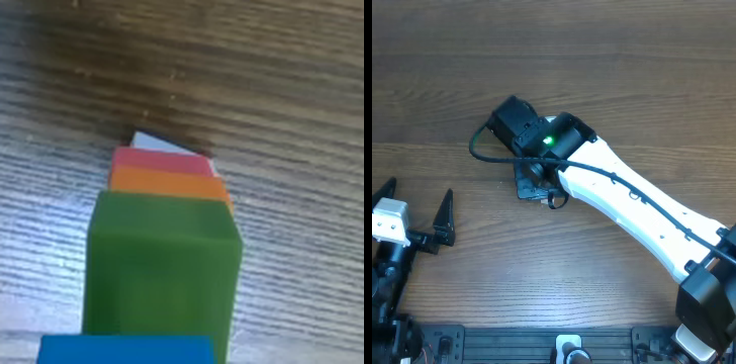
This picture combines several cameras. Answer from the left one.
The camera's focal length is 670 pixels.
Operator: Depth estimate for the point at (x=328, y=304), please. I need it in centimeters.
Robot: 22.7
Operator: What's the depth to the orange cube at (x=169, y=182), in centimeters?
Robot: 14.4
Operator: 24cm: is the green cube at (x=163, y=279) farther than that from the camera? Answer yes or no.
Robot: no
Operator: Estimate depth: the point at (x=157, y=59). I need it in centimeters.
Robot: 20.6
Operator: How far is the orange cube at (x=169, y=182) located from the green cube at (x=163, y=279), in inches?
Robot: 1.4
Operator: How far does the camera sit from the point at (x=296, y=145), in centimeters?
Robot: 21.4
